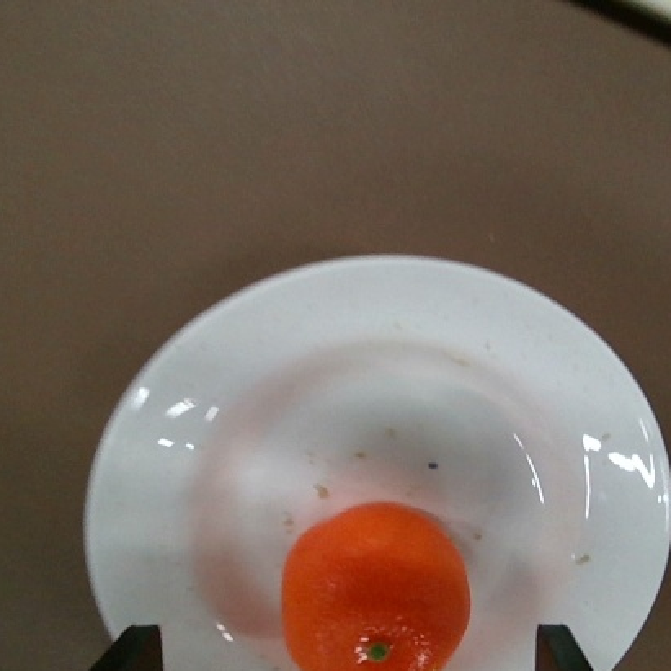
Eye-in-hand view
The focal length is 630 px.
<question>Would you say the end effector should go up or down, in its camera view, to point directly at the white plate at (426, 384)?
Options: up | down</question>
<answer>up</answer>
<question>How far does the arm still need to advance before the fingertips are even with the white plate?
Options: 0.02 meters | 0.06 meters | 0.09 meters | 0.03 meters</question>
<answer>0.09 meters</answer>
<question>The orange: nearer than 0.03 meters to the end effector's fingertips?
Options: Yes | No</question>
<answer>No</answer>
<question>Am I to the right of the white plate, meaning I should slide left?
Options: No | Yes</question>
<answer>No</answer>
